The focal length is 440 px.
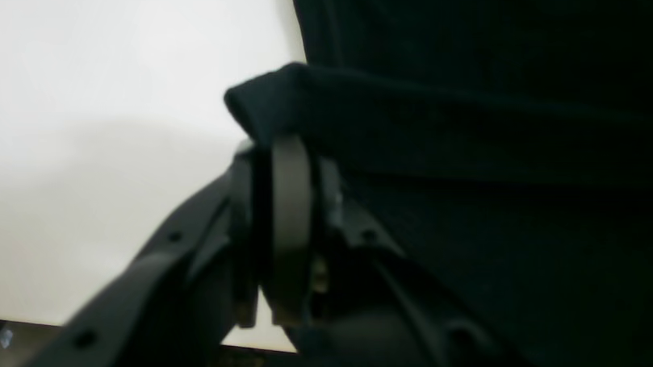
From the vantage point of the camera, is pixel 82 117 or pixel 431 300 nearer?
pixel 431 300

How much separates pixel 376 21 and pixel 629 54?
94 millimetres

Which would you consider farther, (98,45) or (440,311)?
(98,45)

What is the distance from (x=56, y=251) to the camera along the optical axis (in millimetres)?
264

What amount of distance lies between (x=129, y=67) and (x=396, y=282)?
0.705 feet

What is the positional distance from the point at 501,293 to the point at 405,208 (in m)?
0.05

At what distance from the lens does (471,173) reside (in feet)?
0.59

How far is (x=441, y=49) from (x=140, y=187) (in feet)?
0.56

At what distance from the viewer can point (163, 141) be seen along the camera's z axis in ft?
0.76

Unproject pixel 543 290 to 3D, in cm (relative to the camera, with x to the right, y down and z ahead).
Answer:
(8.6, 4.3, 18.5)

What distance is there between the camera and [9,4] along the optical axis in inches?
10.03

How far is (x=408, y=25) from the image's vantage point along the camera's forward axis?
7.25 inches

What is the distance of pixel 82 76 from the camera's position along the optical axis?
243 mm

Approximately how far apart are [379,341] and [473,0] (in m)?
0.15

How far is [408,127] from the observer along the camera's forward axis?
0.573 ft

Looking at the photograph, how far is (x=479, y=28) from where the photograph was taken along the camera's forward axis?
18.1 centimetres

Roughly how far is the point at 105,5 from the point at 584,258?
10.33 inches

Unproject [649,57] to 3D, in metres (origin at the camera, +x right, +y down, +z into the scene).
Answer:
(0.117, -0.046, 0.174)

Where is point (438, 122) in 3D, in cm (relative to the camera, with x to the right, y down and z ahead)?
(4.2, -2.3, 17.4)

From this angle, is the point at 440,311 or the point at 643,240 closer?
the point at 440,311

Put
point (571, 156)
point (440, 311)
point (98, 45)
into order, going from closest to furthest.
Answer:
point (440, 311) → point (571, 156) → point (98, 45)

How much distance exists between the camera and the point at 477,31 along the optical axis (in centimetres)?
18.1

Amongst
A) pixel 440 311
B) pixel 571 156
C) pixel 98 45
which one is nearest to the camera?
pixel 440 311
